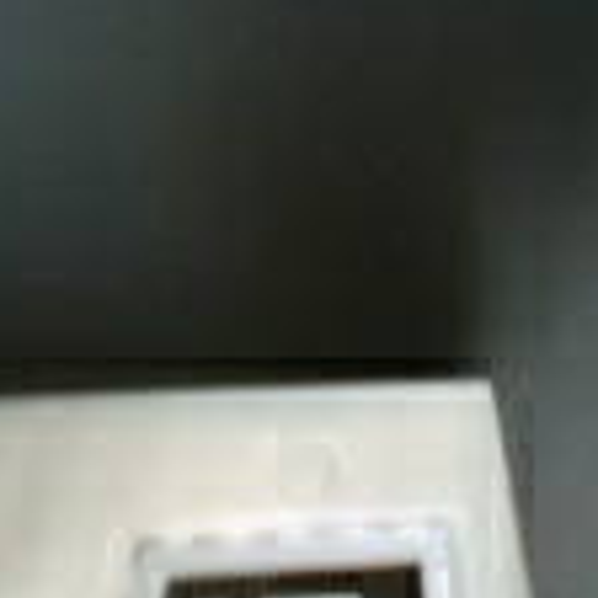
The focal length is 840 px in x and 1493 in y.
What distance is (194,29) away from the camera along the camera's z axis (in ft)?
0.30

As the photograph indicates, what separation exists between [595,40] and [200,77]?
0.04 m

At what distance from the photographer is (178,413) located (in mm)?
89

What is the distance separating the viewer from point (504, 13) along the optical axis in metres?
0.09

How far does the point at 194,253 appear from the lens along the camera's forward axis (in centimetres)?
9.6

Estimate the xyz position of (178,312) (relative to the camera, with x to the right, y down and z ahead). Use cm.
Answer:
(-1.4, 0.1, 9.8)

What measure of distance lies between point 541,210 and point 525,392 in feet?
0.04

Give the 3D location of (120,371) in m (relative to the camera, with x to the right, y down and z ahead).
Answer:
(-0.021, 0.005, 0.100)

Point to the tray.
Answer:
[61,467]

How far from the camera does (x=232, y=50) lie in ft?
0.30

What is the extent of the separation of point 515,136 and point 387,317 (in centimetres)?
1.8

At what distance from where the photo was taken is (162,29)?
0.09 m

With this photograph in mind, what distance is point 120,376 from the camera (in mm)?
100

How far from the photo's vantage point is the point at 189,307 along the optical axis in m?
0.10
